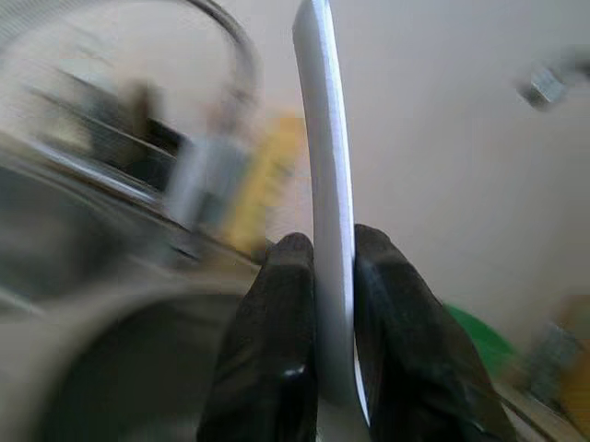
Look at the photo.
What is the depth value of the thin white plate seen at (324, 110)?
=> 7.6 centimeters
The spot at pixel (557, 83) — depth?
=> 33.7 centimeters
distance from camera to the spot at pixel (33, 146)?
=> 55.6 centimeters
Which of the spot at pixel (536, 378) and the spot at pixel (361, 248) is the camera farther from?
=> the spot at pixel (536, 378)
How far from the camera would you say the spot at pixel (20, 107) is?
=> 56.4 centimeters
